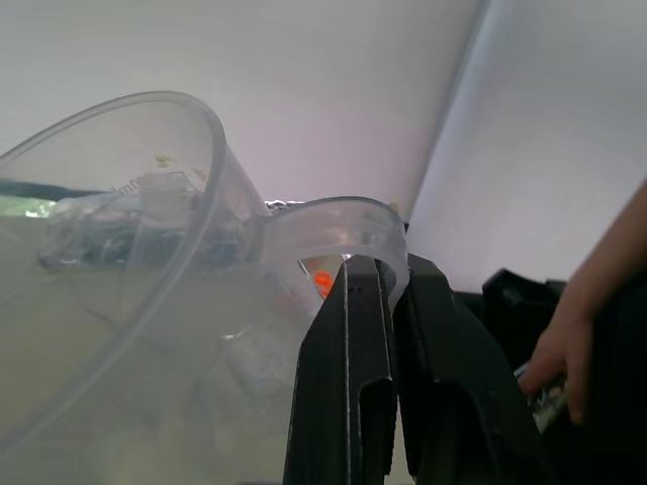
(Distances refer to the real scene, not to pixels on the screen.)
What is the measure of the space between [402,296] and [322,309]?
0.62 inches

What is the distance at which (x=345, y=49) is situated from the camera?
0.790 metres

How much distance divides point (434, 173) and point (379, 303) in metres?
0.937

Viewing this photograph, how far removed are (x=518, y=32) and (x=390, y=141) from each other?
1.107ft

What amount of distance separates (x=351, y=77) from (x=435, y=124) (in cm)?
22.8

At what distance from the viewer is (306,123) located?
82.7cm

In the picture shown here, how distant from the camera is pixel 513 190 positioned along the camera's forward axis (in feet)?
3.015

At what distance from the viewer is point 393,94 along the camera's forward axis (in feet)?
2.788

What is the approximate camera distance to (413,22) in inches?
31.55

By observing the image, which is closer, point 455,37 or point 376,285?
point 376,285

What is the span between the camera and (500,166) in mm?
915

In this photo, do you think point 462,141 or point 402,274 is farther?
point 462,141

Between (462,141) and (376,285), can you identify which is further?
(462,141)

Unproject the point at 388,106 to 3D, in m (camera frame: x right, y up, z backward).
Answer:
(0.148, 0.291, -0.859)

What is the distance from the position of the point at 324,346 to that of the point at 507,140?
94.9cm

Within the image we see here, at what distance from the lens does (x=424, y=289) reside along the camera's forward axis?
0.244 ft

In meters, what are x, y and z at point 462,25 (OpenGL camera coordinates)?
(0.295, 0.449, -0.824)

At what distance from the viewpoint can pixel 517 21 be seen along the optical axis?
32.39 inches

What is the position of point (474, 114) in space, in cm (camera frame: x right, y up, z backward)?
(35.2, 29.0, -90.8)

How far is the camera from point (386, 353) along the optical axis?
62 mm

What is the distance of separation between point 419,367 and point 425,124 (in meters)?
0.909
